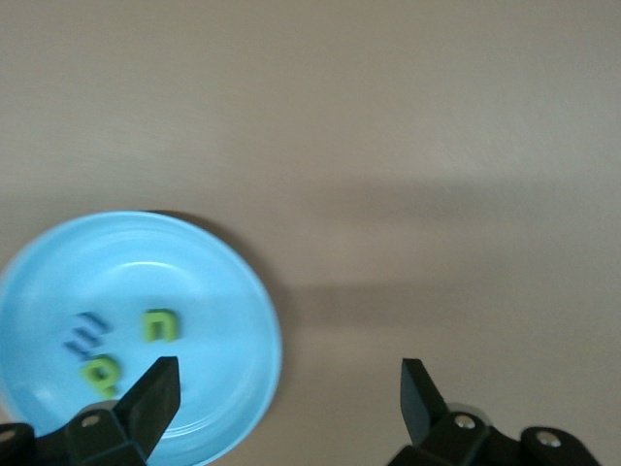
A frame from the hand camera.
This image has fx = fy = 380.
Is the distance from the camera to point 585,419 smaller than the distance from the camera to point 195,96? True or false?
false
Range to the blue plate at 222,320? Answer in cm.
28.3
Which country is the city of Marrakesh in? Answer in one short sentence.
Marrakesh is in Morocco.
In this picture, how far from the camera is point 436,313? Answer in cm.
30.0
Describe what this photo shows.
A round blue plate sits on a plain greyish-beige surface, with a few small letter-shaped pieces on it, two of them green and one blue. Two black gripper fingers reach in from the bottom edge. The rest of the surface is empty apart from soft shadows and reflections.
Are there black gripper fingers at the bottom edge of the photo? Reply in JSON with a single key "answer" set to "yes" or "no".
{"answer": "yes"}
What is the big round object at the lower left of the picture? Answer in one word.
Plate
